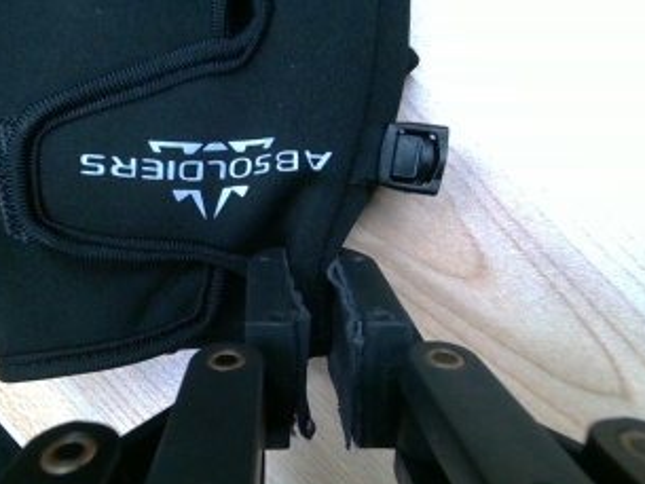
To fit around the small black plastic clip, the fingers should spread 0.011 m.
From where the picture was taken, the small black plastic clip is about 0.078 m away.
